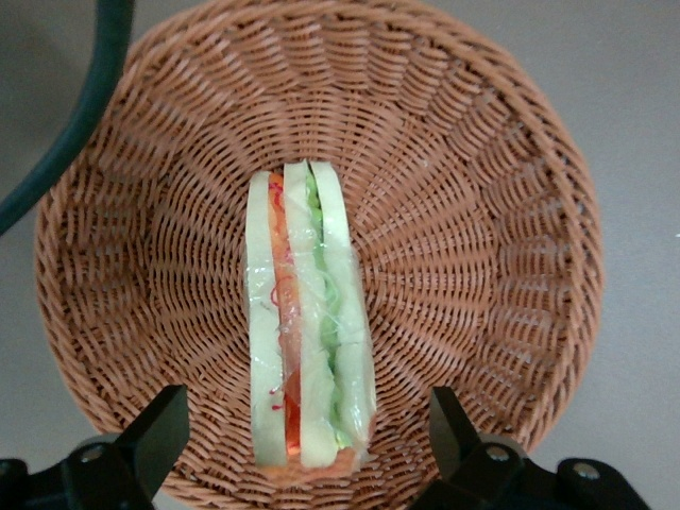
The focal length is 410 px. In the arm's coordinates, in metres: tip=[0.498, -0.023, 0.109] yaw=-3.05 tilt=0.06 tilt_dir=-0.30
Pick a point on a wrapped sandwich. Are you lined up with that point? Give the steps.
Wrapped sandwich: pixel (306, 340)
Where the gripper would land: (314, 386)
Error right in the image ≈ -0.005 m
Error up in the image ≈ 0.015 m
Image right, in the arm's axes = (cos(yaw), sin(yaw)) = (cos(-3.05), sin(-3.05)) = (-0.996, -0.091)
Image up, in the arm's axes = (-sin(yaw), cos(yaw)) = (0.091, -0.996)
Move = error right · image right + error up · image up = -0.005 · (-0.996, -0.091) + 0.015 · (0.091, -0.996) = (0.006, -0.014) m
Target = tip + move = (0.498, -0.023) + (0.006, -0.014) = (0.504, -0.037) m
Distance to move = √(0.006² + (-0.014)²) = 0.015 m
Lined up (within 0.02 m)? 0.015 < 0.02, so yes
